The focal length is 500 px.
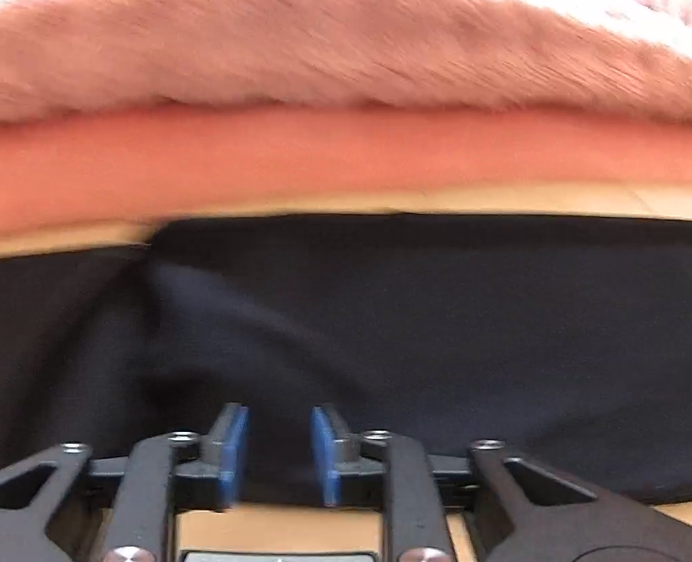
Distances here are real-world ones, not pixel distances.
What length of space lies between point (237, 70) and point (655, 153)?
1.401 feet

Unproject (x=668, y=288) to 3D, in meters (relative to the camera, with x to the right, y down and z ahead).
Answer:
(0.243, 0.004, 0.326)

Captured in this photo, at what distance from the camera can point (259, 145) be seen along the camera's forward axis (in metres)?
0.348

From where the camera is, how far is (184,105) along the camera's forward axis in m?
0.343

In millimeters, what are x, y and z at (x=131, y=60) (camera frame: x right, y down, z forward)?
(-144, -155, 306)

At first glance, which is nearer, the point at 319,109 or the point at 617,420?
the point at 617,420

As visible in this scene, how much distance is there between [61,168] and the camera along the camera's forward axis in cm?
30.7

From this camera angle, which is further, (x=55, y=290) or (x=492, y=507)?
(x=55, y=290)

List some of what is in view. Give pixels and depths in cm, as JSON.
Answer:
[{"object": "fluffy pink blanket", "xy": [276, 47], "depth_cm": 33.3}, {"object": "black pants", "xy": [445, 330], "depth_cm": 27.5}]

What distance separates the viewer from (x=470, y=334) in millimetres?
276

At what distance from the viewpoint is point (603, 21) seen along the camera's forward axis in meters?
0.449

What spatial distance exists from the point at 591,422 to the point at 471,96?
0.270m

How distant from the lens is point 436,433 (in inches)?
8.93

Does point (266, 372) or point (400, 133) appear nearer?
point (266, 372)

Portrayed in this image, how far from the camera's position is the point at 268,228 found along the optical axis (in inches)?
11.98

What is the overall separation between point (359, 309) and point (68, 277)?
17.2 cm

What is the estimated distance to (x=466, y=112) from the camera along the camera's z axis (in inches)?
15.95

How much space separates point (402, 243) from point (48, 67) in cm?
27.2
